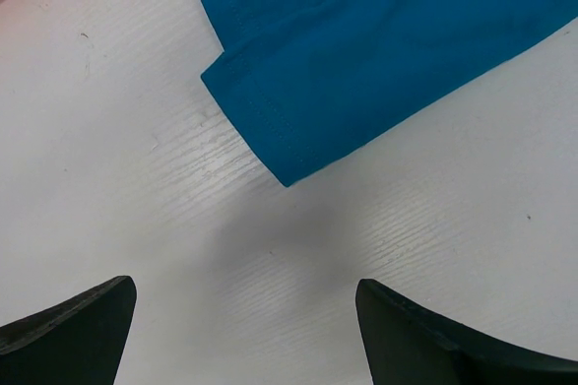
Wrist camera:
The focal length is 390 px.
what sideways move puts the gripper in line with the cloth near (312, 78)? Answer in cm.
3.1 right
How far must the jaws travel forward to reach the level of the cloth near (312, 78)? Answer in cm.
9.7
